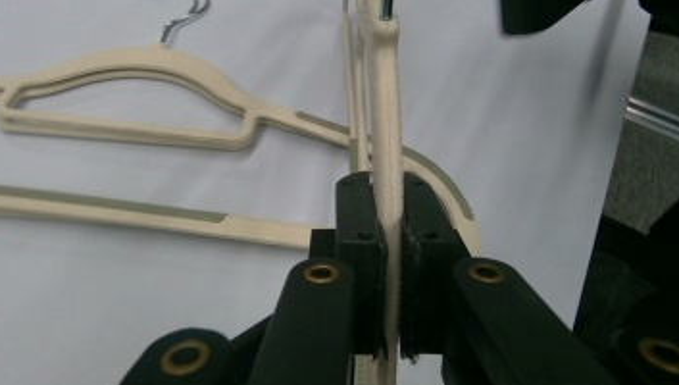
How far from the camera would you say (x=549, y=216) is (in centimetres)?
24.2

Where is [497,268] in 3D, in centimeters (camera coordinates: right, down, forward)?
(2.7, 1.3, 7.1)

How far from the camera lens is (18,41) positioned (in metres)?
0.282

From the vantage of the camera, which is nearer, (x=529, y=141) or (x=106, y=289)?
(x=106, y=289)

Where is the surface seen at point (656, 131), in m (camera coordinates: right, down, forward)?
(0.821, -0.157, 1.075)

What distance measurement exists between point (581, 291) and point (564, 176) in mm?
71

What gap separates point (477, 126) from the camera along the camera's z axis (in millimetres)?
271

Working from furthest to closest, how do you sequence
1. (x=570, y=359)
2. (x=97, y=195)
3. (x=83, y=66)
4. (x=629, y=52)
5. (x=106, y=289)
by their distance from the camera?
1. (x=629, y=52)
2. (x=83, y=66)
3. (x=97, y=195)
4. (x=106, y=289)
5. (x=570, y=359)

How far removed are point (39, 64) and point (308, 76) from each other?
0.180 m

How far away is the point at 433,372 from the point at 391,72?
16.3cm

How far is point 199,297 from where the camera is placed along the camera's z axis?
0.208 m

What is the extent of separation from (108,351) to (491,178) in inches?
8.80

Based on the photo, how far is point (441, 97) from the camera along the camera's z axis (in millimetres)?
281

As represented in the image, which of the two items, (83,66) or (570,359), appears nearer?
(570,359)

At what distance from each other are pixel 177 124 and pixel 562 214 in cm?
23.7

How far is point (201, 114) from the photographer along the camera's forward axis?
26.2 centimetres

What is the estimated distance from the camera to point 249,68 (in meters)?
0.284

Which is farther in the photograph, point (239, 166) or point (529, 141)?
point (529, 141)

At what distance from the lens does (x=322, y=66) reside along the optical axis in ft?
0.949

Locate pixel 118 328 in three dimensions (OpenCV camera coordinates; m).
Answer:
(-0.105, 0.065, 0.198)

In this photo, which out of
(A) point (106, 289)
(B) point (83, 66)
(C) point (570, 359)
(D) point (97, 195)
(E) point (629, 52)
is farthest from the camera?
(E) point (629, 52)

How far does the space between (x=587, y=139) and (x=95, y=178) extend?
304 millimetres

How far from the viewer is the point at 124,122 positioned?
0.253 metres
